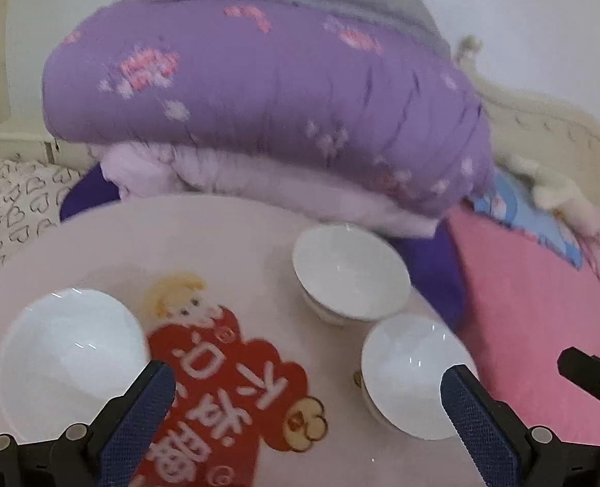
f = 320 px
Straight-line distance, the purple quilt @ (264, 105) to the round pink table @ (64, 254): 37.4 centimeters.
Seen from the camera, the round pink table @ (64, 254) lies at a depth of 29.7 centimeters.
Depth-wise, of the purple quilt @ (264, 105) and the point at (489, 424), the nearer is the point at (489, 424).
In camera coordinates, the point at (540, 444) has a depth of 5.2 centimeters.
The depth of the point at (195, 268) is 33.4 centimeters.
